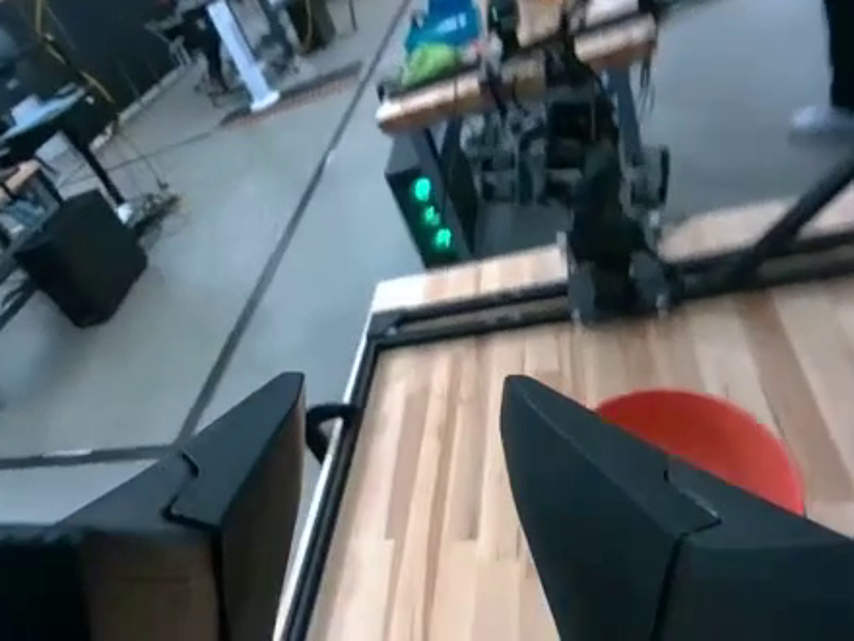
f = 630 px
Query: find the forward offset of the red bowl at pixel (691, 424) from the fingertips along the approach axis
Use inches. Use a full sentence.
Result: Projected onto the approach axis, the distance from the fingertips to the red bowl at pixel (691, 424) comes to 12.3in.
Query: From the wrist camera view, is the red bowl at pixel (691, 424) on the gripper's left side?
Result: no
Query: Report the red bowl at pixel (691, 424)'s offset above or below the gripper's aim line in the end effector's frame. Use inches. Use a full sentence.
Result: The up/down move of the end effector in its own frame that lines it up with the red bowl at pixel (691, 424) is 7.6in down.
